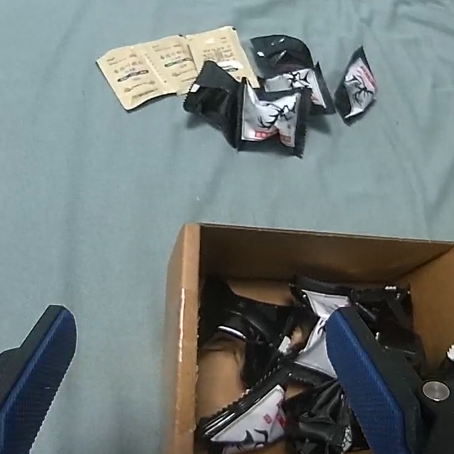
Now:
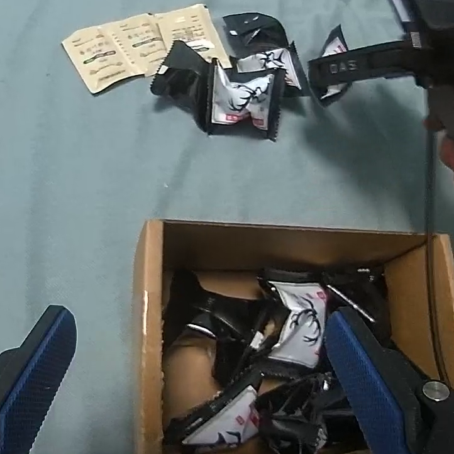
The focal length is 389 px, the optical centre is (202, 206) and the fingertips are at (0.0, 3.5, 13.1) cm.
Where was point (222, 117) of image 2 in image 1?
[251, 134]
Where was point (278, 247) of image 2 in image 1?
[307, 255]
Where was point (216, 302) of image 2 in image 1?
[247, 306]
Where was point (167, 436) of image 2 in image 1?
[197, 431]
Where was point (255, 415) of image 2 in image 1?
[282, 416]
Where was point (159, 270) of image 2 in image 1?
[196, 270]
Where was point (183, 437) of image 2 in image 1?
[211, 435]
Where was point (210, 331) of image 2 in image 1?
[241, 332]
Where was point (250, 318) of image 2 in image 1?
[278, 323]
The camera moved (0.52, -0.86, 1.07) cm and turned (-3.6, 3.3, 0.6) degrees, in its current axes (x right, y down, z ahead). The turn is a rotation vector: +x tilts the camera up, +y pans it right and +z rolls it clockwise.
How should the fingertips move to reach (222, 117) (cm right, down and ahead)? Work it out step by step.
In image 1: (251, 134)
Lens distortion: small
Without the rotation = (251, 134) rotated by (3.6, -3.3, -0.6) degrees = (228, 108)
Disparity in y = 108 - 117 = -9 px, too small to triangulate
Depth ~ 28.1 cm
Right of the camera = (x - centre x) * depth / focal length = (222 - 202) * 28.1 / 389 = 1.4 cm
Down from the camera = (y - centre y) * depth / focal length = (117 - 206) * 28.1 / 389 = -6.4 cm
Offset = (right, down, depth) - fingertips = (1.4, -6.4, 28.1) - (0.0, 3.5, 13.1) = (1.4, -9.9, 15.0) cm
Between the fingers? no
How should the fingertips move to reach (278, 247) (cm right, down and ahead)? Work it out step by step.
In image 1: (307, 255)
Lens distortion: small
Without the rotation = (307, 255) rotated by (3.6, -3.3, -0.6) degrees = (283, 229)
Disparity in y = 229 - 247 = -18 px
Pixels from centre = 229 - 206 = 23 px
Depth = (focal length * move down - pixels from centre * move ahead) / disparity = (389 * (-0.86) - 23 * 1.07) / (-18) = (-334.54 - 24.61) / (-18) = -359.15 / (-18) = 20.0 cm
Right of the camera = (x - centre x) * depth / focal length = (278 - 202) * 20.0 / 389 = 3.9 cm
Down from the camera = (y - centre y) * depth / focal length = (247 - 206) * 20.0 / 389 = 2.1 cm
Offset = (right, down, depth) - fingertips = (3.9, 2.1, 20.0) - (0.0, 3.5, 13.1) = (3.9, -1.4, 6.9) cm
Between the fingers? no
